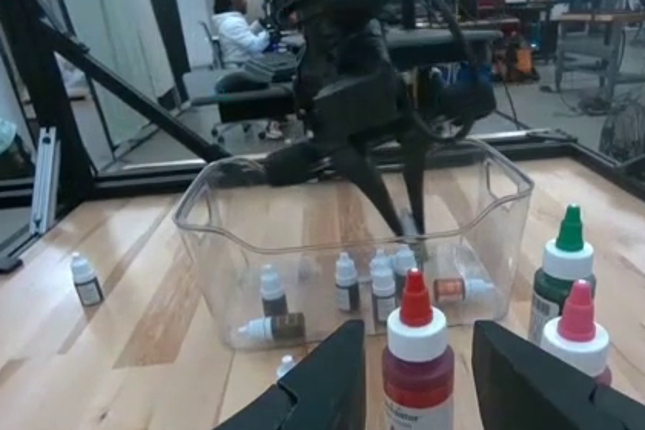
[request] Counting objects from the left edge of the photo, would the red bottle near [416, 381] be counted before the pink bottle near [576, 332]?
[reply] Yes.
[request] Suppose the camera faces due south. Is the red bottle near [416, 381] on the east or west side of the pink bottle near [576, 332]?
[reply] East.
